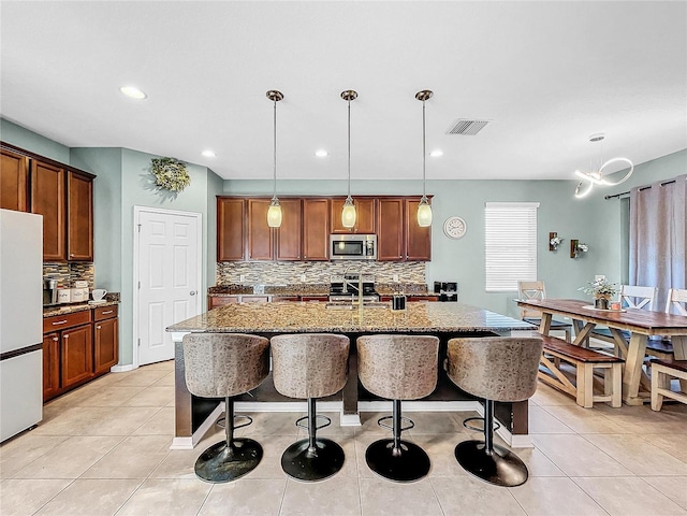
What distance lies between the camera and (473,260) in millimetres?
5398

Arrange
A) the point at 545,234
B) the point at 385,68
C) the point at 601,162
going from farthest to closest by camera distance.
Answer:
the point at 545,234, the point at 601,162, the point at 385,68

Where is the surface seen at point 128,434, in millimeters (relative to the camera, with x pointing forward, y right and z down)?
(2471, -1668, 1369)

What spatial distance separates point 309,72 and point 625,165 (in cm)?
486

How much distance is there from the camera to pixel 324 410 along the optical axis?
279cm

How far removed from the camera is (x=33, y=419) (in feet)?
8.23

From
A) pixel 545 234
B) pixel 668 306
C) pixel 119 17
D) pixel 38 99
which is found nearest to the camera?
pixel 119 17

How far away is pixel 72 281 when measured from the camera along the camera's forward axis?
3.78m

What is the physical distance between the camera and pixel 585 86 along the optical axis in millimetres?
2490

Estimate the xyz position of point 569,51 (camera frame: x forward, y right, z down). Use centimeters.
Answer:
(207, 147, -134)

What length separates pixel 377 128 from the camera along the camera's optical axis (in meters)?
3.30

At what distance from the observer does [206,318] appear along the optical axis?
2486 mm

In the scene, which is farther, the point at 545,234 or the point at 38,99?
the point at 545,234

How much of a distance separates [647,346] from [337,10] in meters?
4.00

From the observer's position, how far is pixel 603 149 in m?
3.91

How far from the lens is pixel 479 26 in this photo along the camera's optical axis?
6.05 ft

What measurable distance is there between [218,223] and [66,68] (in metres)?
2.93

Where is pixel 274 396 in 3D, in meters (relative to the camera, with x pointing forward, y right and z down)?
(2.74, -0.60, 1.19)

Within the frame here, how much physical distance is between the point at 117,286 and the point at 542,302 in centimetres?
527

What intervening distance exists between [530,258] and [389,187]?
2705 mm

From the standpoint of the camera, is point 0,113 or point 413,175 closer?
point 0,113

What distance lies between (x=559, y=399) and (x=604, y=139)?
286 centimetres

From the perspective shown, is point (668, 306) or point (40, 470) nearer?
point (40, 470)
